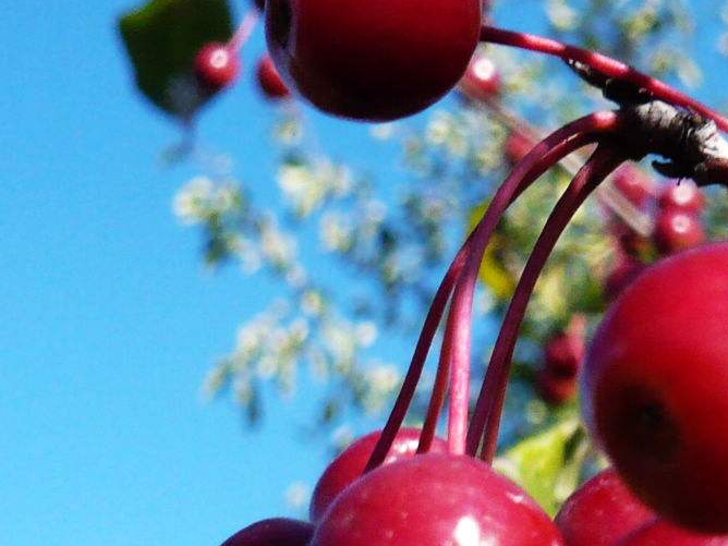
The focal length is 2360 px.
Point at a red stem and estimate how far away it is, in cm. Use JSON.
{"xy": [482, 238], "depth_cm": 15.0}
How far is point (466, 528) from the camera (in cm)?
13.3
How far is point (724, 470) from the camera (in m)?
0.125
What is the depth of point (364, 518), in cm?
13.4
